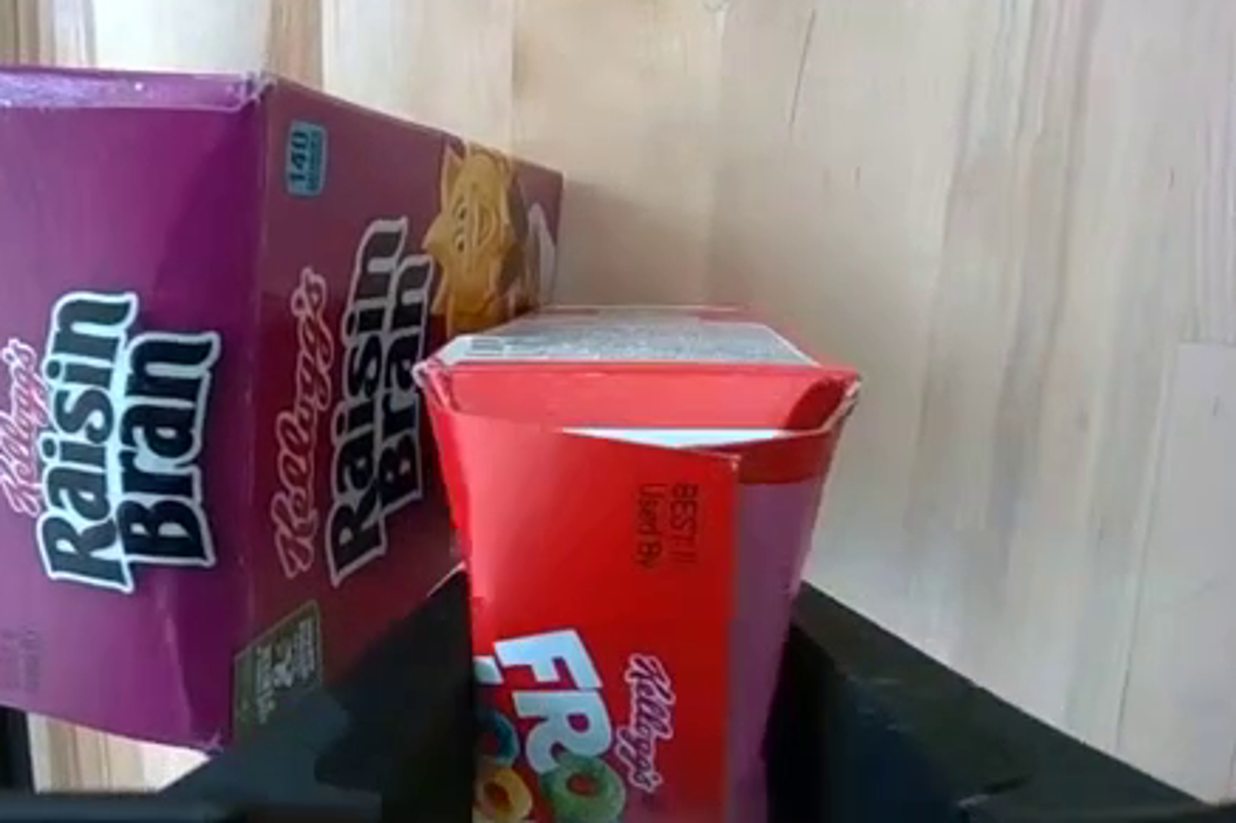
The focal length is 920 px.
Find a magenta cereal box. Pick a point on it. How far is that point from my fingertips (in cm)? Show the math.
Where the fingertips would meet: at (630, 618), depth ~ 11.0 cm
Magenta cereal box: at (210, 241), depth ~ 8.7 cm
Ahead = object depth - fingertip depth = 8.7 - 11.0 = -2.3 cm
Right of the fingertips ~ -4.2 cm
Down from the fingertips ~ -4.0 cm
Total distance = sqrt(ahead**2 + right**2 + down**2) = sqrt((-2.3)**2 + (-4.2)**2 + (-4.0)**2) = 6.2 cm
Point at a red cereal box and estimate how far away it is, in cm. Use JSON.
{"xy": [637, 422], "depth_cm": 7.9}
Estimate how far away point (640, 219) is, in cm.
19.6
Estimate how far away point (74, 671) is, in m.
0.097
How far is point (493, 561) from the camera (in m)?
0.082
